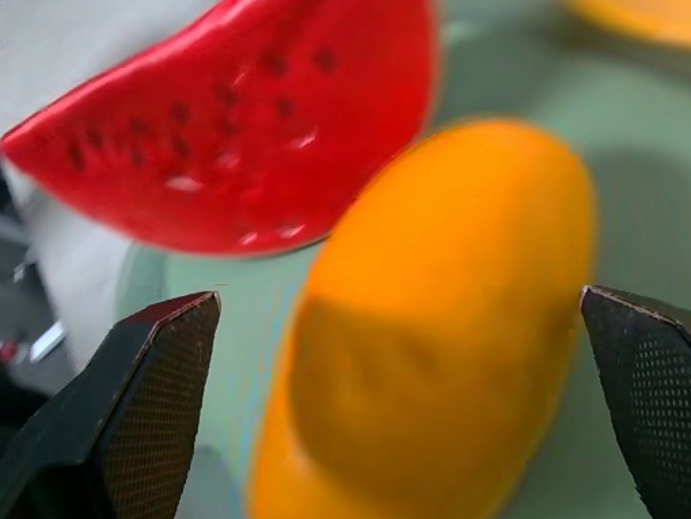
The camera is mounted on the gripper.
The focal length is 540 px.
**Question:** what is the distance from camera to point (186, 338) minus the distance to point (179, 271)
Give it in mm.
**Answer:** About -140 mm

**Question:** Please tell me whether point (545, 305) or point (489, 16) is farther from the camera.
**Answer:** Point (489, 16)

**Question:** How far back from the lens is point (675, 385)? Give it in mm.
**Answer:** About 73 mm

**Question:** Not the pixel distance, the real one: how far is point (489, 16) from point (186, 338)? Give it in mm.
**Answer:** About 165 mm

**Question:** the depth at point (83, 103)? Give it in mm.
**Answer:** About 136 mm

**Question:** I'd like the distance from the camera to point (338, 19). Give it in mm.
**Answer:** About 124 mm

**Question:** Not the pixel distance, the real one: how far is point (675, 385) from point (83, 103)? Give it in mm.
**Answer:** About 141 mm

